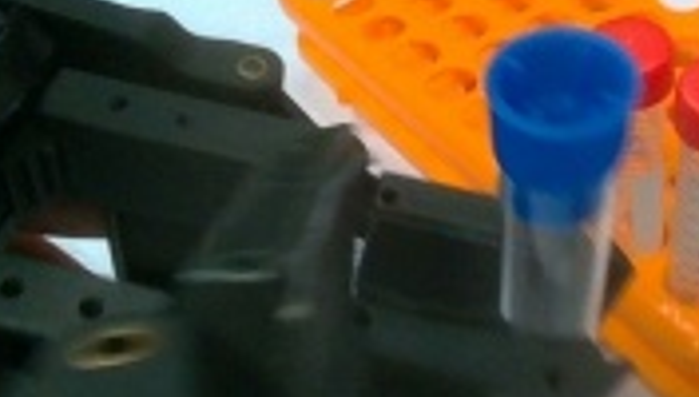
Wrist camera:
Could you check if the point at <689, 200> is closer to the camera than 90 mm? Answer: no
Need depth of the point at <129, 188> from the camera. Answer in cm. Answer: 14.3 cm
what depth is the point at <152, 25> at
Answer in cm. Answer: 14.7 cm
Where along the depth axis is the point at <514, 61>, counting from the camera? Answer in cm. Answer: 8.9 cm
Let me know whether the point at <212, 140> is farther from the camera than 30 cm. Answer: no
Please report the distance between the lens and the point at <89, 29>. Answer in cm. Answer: 14.6 cm
